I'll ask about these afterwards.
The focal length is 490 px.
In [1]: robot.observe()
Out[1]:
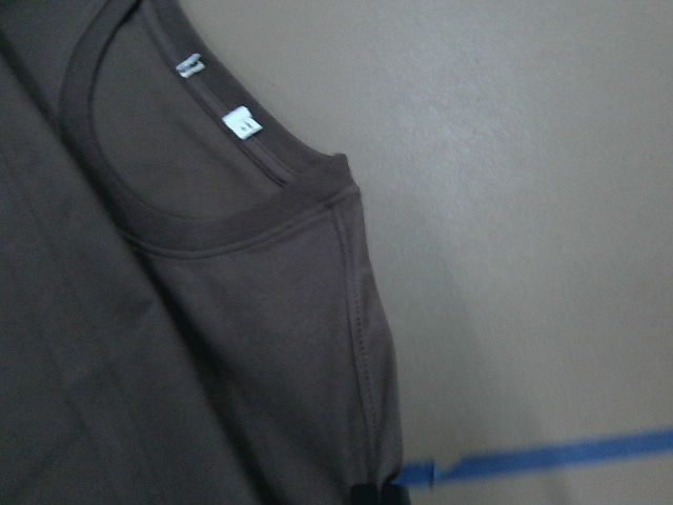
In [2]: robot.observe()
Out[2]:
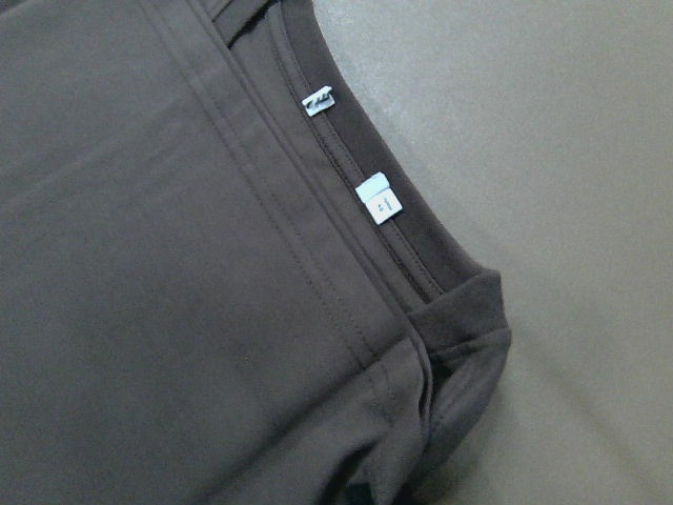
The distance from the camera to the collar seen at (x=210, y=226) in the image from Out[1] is 25 cm.
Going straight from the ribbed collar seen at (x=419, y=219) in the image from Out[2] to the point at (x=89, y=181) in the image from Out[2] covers 15 cm.
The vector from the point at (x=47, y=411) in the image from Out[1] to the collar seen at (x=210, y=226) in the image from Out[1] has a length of 12 cm.
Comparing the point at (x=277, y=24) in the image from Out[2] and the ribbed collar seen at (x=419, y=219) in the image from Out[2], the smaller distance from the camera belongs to the ribbed collar seen at (x=419, y=219) in the image from Out[2].
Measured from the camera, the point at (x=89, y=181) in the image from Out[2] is 22 cm away.
